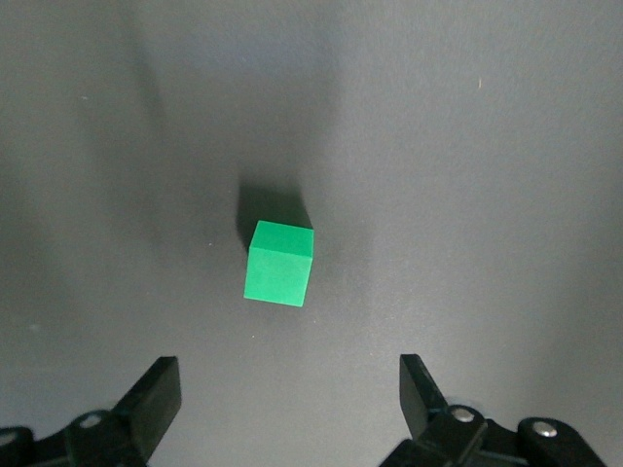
Q: Which side of the fingers is the green cube seen at (282, 248) on, and how far over?
A: left: 7 millimetres
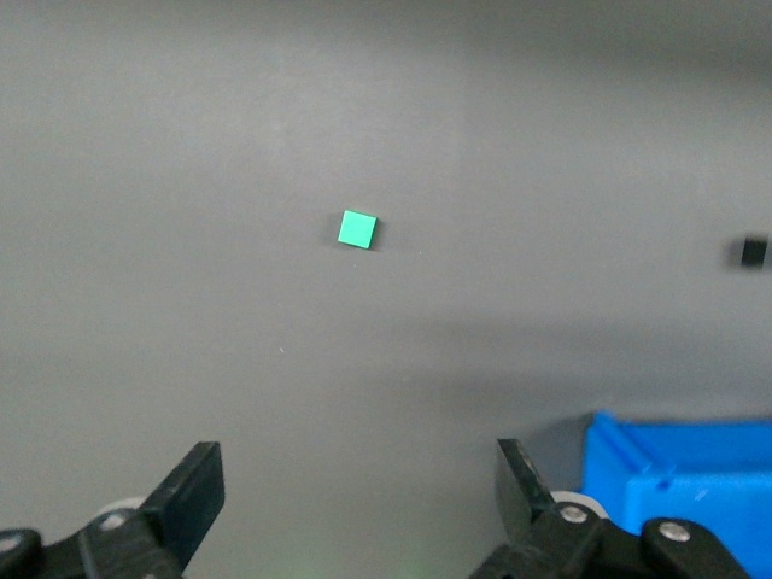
Q: Which side of the fingers is the green cube seen at (357, 228) on, and how far over?
A: left: 26 millimetres
B: right: 26 millimetres
A: A
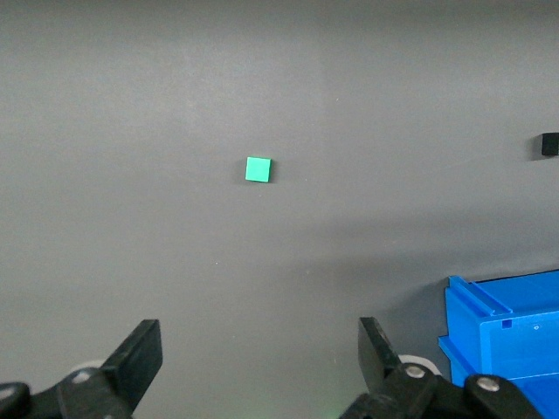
Q: Which side of the fingers is the green cube seen at (258, 166) on, and how far over?
A: left: 26 millimetres
B: right: 26 millimetres
A: A
